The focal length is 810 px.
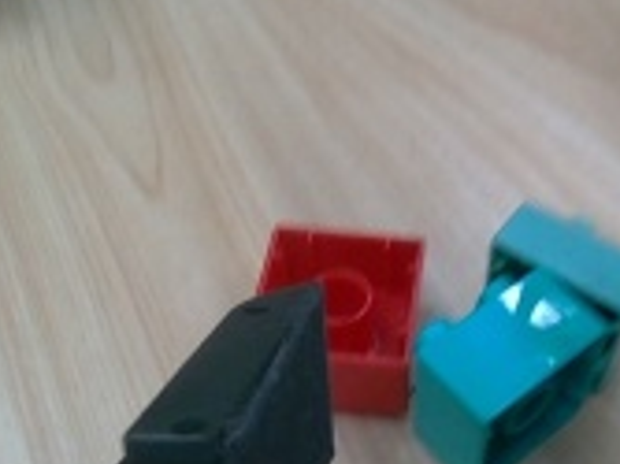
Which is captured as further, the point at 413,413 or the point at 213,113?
the point at 213,113

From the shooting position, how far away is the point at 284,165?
0.719 feet

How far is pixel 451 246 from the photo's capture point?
0.197 meters

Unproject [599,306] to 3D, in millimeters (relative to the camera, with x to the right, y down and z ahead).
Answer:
(55, 14, 148)

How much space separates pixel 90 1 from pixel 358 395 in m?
0.166

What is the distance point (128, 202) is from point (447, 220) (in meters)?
0.078

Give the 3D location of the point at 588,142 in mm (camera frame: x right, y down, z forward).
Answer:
(78, -25, 218)

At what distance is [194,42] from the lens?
25.5cm

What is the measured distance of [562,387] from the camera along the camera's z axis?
0.148 metres

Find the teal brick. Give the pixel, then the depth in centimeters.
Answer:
[517, 365], 13.9 centimeters

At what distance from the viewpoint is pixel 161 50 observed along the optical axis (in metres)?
0.254

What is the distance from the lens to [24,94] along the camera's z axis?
9.57 inches

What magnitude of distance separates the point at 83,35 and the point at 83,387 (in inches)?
4.78

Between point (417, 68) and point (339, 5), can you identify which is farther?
point (339, 5)

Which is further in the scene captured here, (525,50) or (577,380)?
(525,50)

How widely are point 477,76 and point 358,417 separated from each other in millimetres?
117

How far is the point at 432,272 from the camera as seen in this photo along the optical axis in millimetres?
192

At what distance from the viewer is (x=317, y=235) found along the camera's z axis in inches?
6.78
